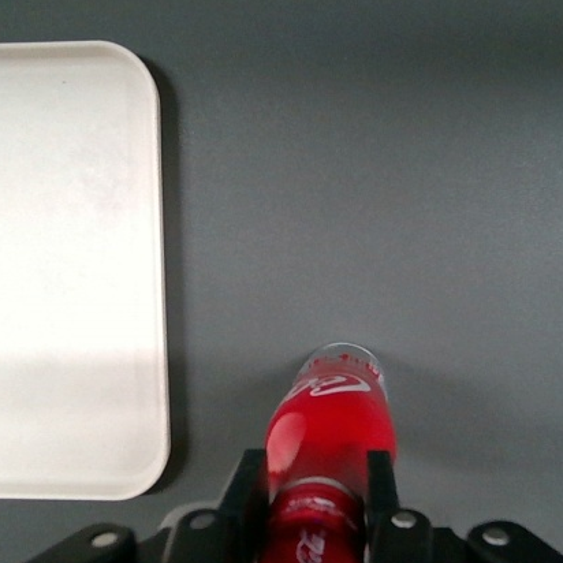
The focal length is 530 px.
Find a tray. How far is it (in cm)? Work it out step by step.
Pixel: (33, 338)
Opposite edges: (34, 44), (34, 496)
Size in pixels = 496 − 44 = 452 px
Actual size ≈ 27.0 cm
Depth = focal length × actual size ÷ size in pixels = 530 × 27.0 ÷ 452 = 31.7 cm
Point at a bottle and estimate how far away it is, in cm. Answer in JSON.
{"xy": [331, 417], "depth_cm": 18.5}
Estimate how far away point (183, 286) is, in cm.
31.0
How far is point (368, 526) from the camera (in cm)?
11.7
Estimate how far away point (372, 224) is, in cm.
30.3
